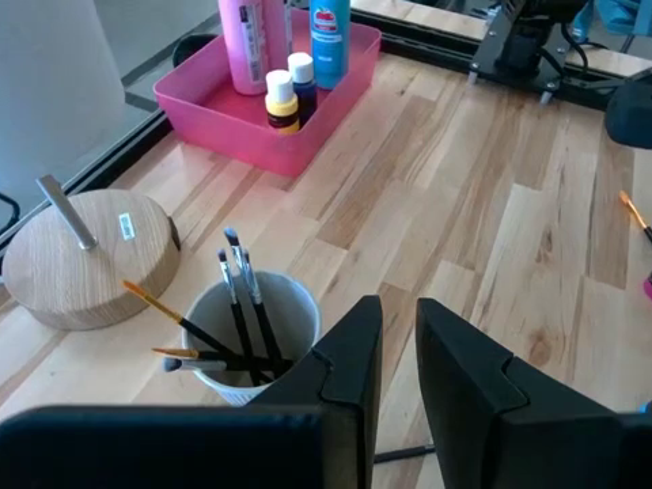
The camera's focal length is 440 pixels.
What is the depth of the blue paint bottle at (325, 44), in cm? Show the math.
True size ≈ 4.7 cm
Edges: (311, 44), (348, 44)
Size in the image = 348 − 311 = 37 px
Depth = focal length × true size ÷ size in the image = 440 × 4.7 ÷ 37 = 55.9 cm
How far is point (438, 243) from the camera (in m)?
0.453
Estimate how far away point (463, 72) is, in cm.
65.7
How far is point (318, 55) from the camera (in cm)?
56.7
